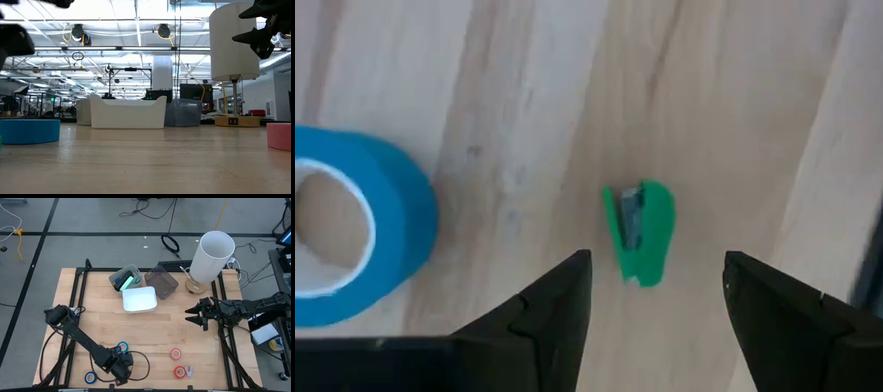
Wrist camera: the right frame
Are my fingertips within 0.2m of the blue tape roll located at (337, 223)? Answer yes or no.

Yes.

